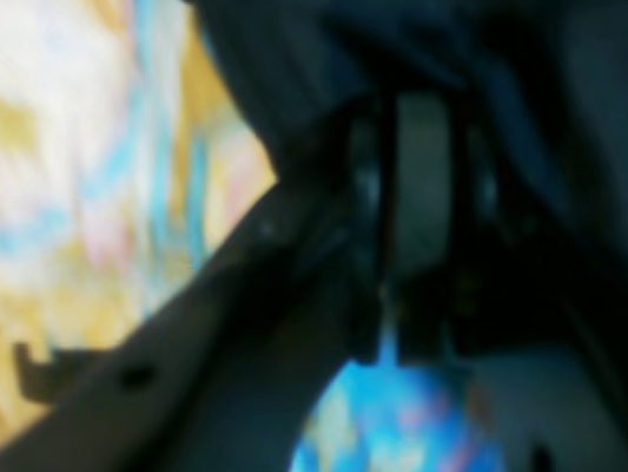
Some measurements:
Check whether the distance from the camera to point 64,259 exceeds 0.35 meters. No.
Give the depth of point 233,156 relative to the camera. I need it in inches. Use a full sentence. The distance between the lens and point 233,156 is 5.4 inches.
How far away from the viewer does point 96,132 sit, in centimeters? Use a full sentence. Point 96,132 lies at roughly 13.9 centimeters from the camera.
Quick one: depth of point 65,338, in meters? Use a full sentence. Point 65,338 appears at a camera distance of 0.153 meters.
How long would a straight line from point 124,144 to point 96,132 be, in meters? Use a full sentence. The vector from point 124,144 to point 96,132 has a length of 0.006 meters.
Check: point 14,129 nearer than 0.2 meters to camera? Yes.
